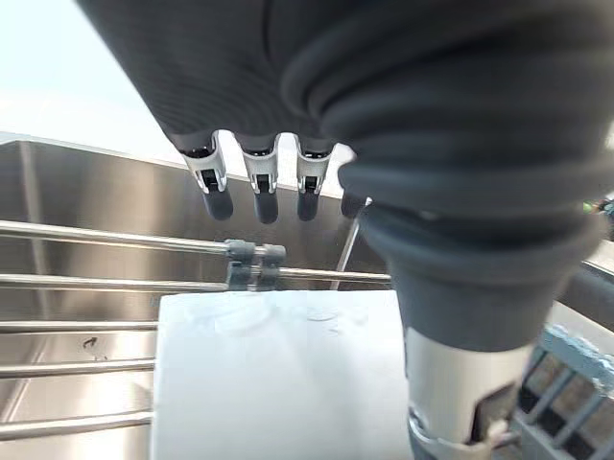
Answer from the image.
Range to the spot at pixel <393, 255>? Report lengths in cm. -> 6.2 cm
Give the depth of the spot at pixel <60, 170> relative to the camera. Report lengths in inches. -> 10.6 in
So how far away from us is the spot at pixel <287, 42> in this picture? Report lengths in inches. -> 2.2 in
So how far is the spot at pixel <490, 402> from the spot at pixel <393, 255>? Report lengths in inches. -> 1.8 in
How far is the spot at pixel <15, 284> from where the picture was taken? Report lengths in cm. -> 16.8 cm
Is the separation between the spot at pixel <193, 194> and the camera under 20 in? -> Yes
